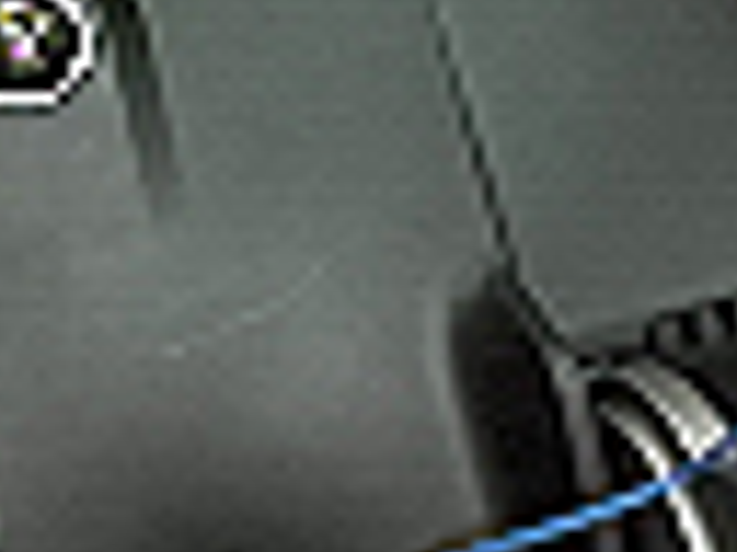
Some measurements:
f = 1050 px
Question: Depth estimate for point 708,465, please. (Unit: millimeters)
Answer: 342 mm

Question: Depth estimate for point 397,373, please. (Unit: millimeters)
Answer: 430 mm

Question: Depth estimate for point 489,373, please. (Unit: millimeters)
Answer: 433 mm

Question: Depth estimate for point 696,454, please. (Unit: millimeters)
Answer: 347 mm

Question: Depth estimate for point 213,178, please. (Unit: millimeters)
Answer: 433 mm

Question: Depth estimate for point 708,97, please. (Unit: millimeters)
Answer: 498 mm

